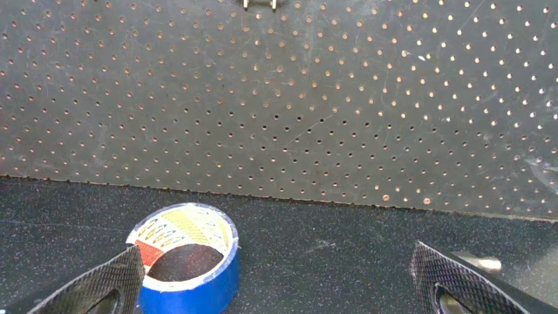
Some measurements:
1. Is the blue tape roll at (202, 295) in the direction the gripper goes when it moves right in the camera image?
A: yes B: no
B
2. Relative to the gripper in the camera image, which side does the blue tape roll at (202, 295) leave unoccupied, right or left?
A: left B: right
B
